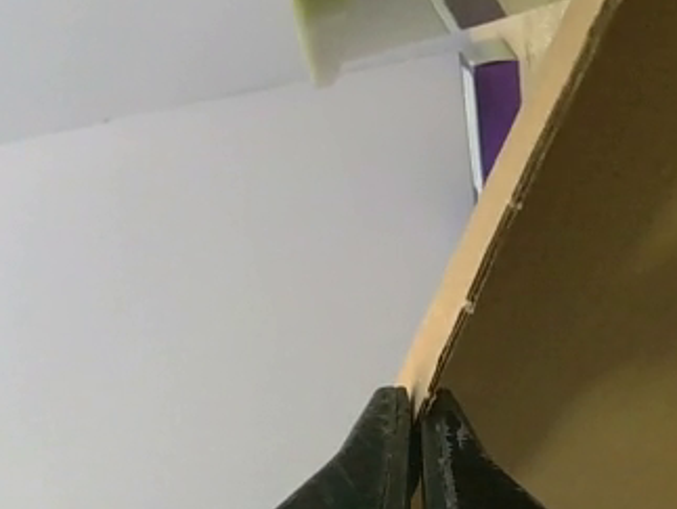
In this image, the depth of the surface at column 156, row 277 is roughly 826 millimeters.
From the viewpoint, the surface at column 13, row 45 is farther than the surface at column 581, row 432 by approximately 587 millimeters.
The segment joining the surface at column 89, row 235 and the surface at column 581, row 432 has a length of 744 millimeters.
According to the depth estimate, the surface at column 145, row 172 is 866 millimeters from the camera.
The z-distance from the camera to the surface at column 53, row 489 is 763 millimeters.
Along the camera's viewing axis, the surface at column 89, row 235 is 847 millimeters out.
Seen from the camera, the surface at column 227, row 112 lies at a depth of 883 millimeters.
